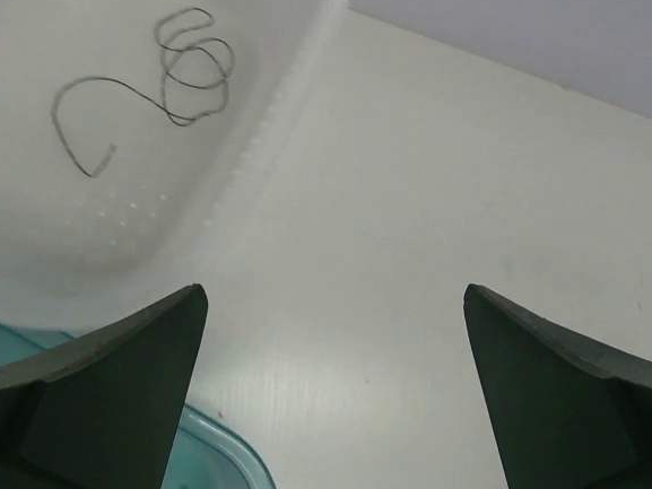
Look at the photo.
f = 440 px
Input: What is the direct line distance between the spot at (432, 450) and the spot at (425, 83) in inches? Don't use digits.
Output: Fifteen inches
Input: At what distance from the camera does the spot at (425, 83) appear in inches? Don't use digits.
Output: Twenty inches
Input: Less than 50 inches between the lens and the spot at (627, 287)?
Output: Yep
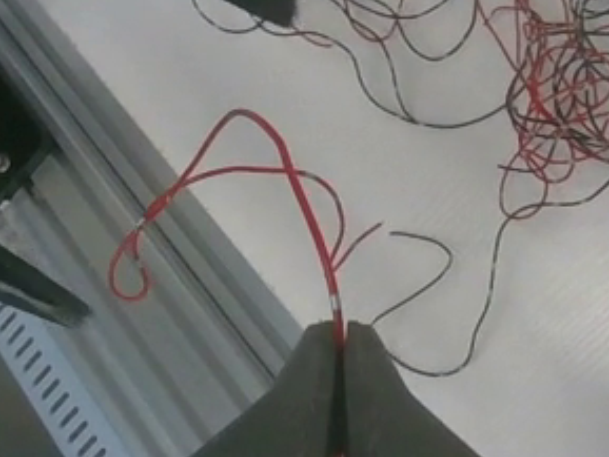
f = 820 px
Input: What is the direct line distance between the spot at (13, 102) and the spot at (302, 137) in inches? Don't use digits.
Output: Eight inches
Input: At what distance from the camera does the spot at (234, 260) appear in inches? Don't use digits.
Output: Nineteen inches
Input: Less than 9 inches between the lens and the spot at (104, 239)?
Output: Nope
